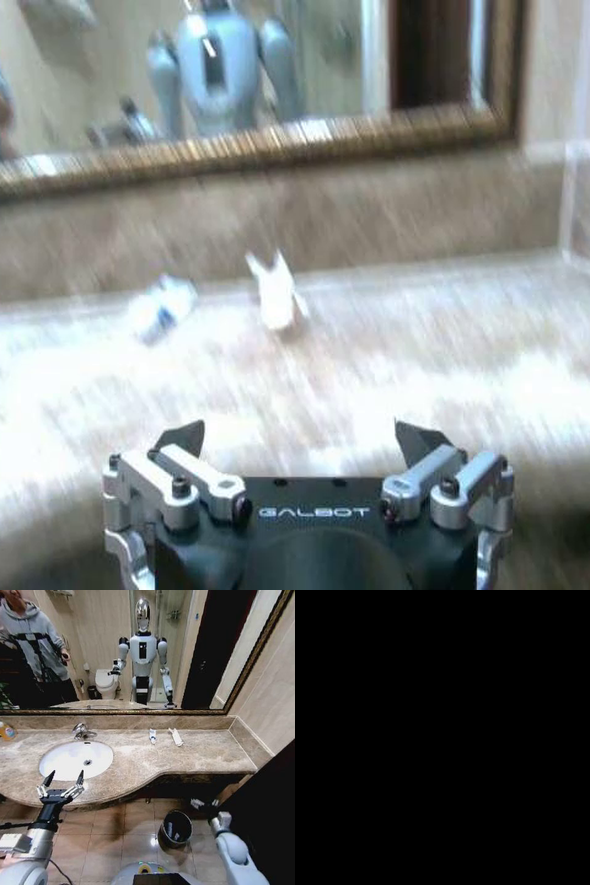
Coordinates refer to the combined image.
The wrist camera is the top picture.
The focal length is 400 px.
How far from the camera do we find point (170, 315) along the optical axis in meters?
0.613

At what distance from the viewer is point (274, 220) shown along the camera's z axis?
2.073 ft

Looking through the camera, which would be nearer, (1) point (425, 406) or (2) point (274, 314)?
(1) point (425, 406)

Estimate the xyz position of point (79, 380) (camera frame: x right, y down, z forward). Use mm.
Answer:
(-260, 77, 469)

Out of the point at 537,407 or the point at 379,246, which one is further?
the point at 379,246

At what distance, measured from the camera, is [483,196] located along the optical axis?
2.023 feet

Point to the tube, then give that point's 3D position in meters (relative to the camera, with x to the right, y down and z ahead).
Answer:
(162,306), at (-0.206, 0.014, 0.615)

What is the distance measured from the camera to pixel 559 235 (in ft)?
2.050

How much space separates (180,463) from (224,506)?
28mm

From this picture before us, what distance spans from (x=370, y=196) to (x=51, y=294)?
21.48 inches

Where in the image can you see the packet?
(276, 293)

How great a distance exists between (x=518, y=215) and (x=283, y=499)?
611 mm

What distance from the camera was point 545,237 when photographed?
0.625m

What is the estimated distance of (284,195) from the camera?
62.4cm

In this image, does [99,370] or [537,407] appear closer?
[537,407]

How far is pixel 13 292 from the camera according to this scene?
66.6 centimetres

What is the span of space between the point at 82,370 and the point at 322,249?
0.366 meters

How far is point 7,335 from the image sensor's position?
60.5 cm

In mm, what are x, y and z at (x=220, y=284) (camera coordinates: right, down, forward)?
(-122, -12, 653)
